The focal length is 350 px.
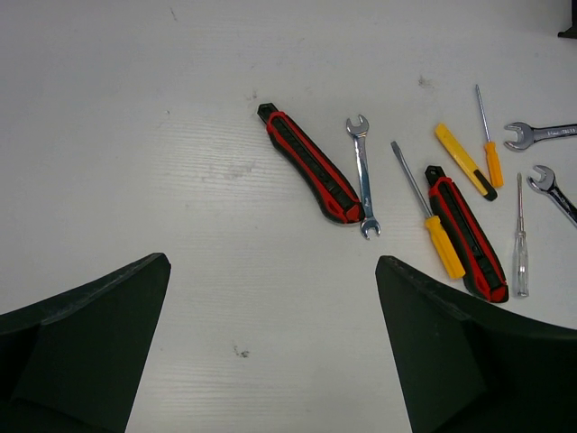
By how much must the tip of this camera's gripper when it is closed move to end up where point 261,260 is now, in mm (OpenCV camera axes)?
(-18, 23, 219)

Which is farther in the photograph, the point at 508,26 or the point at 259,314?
the point at 508,26

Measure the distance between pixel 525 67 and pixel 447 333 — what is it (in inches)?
17.60

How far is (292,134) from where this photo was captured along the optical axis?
0.366 metres

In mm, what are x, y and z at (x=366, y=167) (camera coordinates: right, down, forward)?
(88, -59, 382)

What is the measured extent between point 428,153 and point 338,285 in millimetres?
176

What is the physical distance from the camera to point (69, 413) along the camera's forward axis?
0.273ft

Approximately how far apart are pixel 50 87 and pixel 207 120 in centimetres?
17.5

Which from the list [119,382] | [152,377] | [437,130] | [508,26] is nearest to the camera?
[119,382]

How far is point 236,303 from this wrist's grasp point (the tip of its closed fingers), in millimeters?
227

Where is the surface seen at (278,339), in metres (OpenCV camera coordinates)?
(-0.007, 0.120, 0.360)

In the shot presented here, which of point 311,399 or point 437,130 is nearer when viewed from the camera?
point 311,399

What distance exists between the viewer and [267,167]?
0.378 metres

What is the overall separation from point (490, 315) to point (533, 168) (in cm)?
39.3

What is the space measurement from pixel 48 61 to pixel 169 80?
13.5cm

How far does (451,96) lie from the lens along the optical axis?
39.5 centimetres

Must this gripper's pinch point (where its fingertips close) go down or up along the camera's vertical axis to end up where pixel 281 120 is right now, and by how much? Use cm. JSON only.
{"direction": "up", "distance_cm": 12.3}

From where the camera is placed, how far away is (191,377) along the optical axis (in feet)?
1.157

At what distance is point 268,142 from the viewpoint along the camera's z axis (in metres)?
0.381

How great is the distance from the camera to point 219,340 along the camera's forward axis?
35.8 cm

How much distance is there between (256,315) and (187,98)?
24.4 centimetres

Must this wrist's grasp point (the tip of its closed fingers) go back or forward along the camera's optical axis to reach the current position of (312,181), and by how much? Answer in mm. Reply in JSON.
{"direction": "forward", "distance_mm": 214}

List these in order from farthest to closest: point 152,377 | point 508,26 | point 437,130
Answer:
1. point 508,26
2. point 437,130
3. point 152,377

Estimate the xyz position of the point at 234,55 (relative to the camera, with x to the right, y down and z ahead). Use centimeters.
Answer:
(-5.6, -18.5, 39.0)

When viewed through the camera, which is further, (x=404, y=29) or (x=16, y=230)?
(x=404, y=29)

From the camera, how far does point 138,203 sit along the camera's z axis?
369mm

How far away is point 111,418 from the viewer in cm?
10.2
